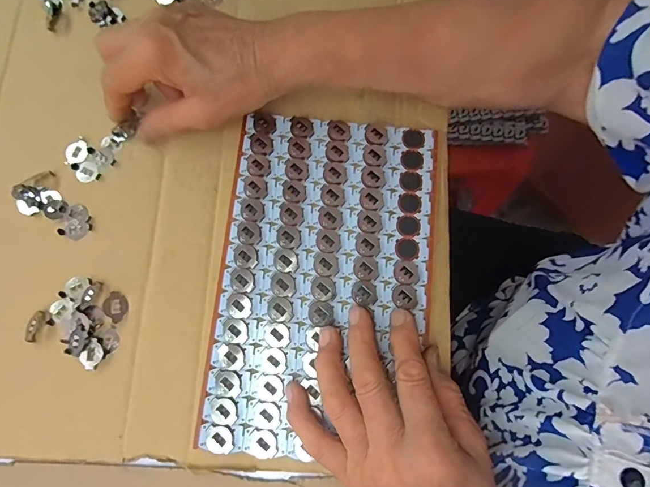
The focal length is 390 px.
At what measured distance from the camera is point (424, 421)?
22.1 cm

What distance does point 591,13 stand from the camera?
9.77 inches

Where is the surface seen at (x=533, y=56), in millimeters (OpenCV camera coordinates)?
(140, -125, 260)

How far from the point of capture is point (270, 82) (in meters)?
0.262

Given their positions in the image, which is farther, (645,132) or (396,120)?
(396,120)

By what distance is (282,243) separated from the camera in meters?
0.292

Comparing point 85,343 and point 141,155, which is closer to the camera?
point 85,343

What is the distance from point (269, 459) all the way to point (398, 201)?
0.679 feet

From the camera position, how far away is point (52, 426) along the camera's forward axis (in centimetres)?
26.8

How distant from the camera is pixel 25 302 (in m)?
0.287

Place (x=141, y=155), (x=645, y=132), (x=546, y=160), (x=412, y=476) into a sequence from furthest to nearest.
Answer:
(x=546, y=160) > (x=141, y=155) > (x=645, y=132) > (x=412, y=476)

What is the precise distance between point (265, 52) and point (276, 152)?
76 millimetres

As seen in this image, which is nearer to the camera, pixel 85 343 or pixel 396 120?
pixel 85 343

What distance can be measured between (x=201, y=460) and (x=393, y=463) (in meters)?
0.135

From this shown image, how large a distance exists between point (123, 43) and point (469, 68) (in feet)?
0.760

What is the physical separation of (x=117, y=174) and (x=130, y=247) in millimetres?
61

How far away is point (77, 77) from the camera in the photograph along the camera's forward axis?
32.7 cm

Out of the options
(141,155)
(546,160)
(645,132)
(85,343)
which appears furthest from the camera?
(546,160)

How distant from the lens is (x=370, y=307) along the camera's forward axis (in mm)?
285

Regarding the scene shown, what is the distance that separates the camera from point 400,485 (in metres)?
0.216

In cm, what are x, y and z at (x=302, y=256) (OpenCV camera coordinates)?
(-1.7, 1.0, 29.3)

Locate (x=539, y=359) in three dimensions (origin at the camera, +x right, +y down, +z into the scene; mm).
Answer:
(154, 83, 276)
